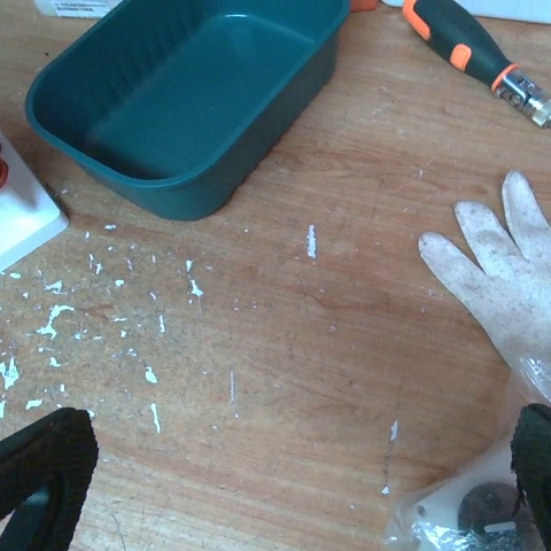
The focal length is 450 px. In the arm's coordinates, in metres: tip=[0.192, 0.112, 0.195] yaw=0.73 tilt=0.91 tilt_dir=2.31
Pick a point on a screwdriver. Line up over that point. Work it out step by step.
Screwdriver: at (455, 35)
Going straight down, the gripper lands at: (315, 463)
Offset right in the image ≈ 0.121 m
Offset up in the image ≈ 0.327 m
Image right, in the arm's axes = (cos(yaw), sin(yaw)) = (cos(0.73), sin(0.73)) = (0.745, 0.667)
Image up, in the arm's axes = (-sin(yaw), cos(yaw)) = (-0.667, 0.745)
Move = offset right × image right + offset up × image up = 0.121 × (0.745, 0.667) + 0.327 × (-0.667, 0.745) = (-0.128, 0.324) m
Goal = tip + move = (0.192, 0.112) + (-0.128, 0.324) = (0.064, 0.436) m
Length of the move = √((-0.128)² + 0.324²) = 0.348 m
Already lined up (within 0.02 m)? 0.348 ≥ 0.02, so no
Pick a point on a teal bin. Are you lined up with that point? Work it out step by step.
Teal bin: at (177, 92)
Going straight down, the gripper lands at: (315, 463)
Offset right in the image ≈ -0.118 m
Offset up in the image ≈ 0.300 m
Image right, in the arm's axes = (cos(yaw), sin(yaw)) = (cos(0.73), sin(0.73)) = (0.745, 0.667)
Image up, in the arm's axes = (-sin(yaw), cos(yaw)) = (-0.667, 0.745)
Move = offset right × image right + offset up × image up = -0.118 × (0.745, 0.667) + 0.300 × (-0.667, 0.745) = (-0.288, 0.145) m
Goal = tip + move = (0.192, 0.112) + (-0.288, 0.145) = (-0.096, 0.257) m
Length of the move = √((-0.288)² + 0.145²) = 0.322 m
Lined up (within 0.02 m)? 0.322 ≥ 0.02, so no
